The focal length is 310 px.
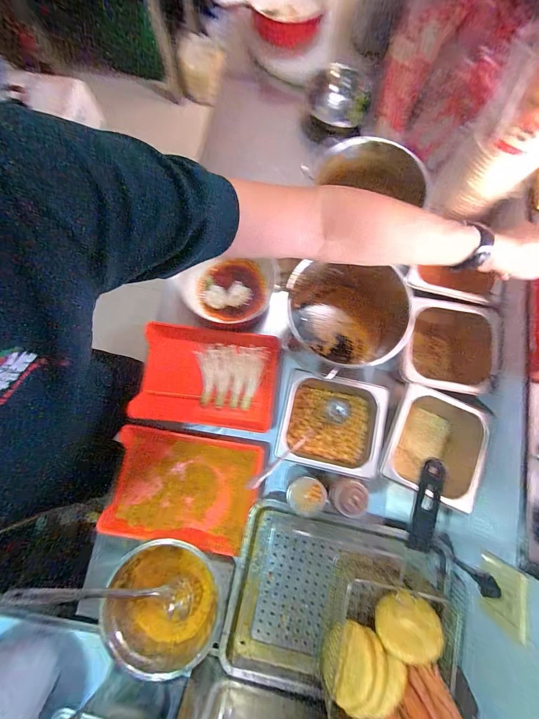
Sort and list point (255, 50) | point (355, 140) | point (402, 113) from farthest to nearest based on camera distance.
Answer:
point (255, 50)
point (402, 113)
point (355, 140)

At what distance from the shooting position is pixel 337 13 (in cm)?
94.4

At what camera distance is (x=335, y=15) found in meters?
0.944

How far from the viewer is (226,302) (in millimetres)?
729

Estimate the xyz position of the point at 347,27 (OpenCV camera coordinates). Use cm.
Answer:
(23.9, -101.4, 94.4)

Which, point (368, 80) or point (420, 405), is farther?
point (368, 80)

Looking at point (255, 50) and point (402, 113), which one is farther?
point (255, 50)

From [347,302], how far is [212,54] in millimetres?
2043

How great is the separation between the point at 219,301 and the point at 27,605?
65.5cm

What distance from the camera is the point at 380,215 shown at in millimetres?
305

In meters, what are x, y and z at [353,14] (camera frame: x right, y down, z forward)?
(0.251, -1.034, 0.926)

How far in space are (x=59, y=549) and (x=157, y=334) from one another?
0.449m

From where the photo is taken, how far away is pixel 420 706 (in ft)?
1.493

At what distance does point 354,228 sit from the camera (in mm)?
304

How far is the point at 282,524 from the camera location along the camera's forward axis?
2.088 feet

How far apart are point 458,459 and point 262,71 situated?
3.862ft

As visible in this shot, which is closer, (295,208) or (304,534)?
(295,208)

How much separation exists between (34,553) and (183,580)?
266mm

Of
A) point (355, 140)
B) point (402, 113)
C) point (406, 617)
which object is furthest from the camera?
point (402, 113)

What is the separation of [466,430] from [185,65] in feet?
8.217

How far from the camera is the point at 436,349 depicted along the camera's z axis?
2.342 feet

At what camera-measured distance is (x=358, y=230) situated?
0.305 metres

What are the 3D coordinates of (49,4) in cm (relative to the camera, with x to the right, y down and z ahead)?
(-120.5, -194.3, 168.9)
